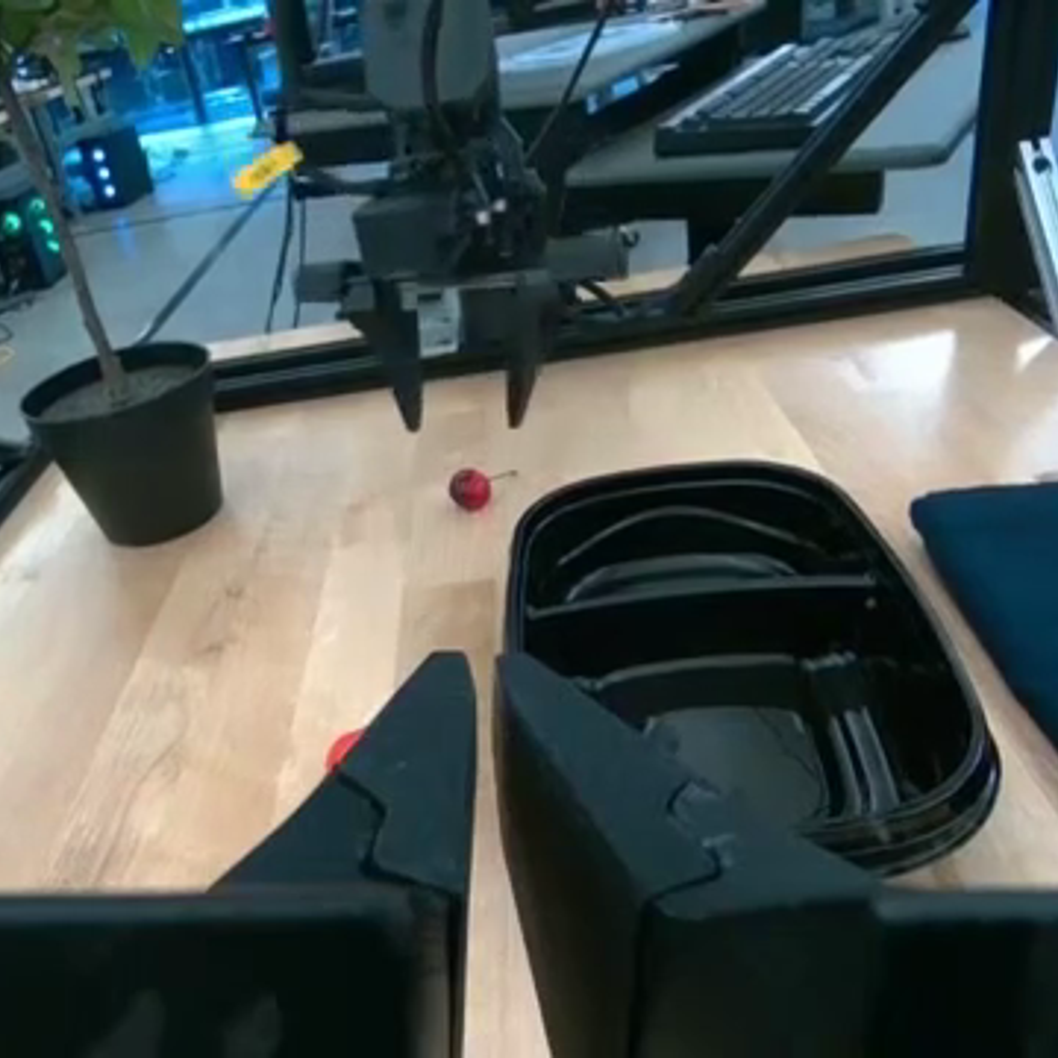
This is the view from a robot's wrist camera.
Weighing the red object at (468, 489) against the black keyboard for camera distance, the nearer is the red object.
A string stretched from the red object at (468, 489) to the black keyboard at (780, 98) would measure 0.632 metres.
